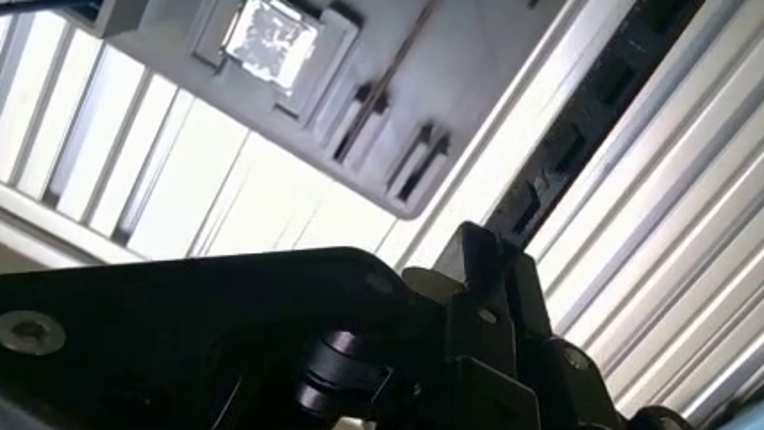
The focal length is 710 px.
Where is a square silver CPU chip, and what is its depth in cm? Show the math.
Location: (272, 41)
Edge pixels: (235, 19), (307, 59)
Size in the image = √((307 - 235)² + (59 - 19)²) = 82 px
Physical size ≈ 3.6 cm
Depth = focal length · physical size / size in the image = 710 · 3.6 / 82 = 31.2 cm
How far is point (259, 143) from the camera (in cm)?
36.0
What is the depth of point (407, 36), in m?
0.326
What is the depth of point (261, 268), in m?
0.099
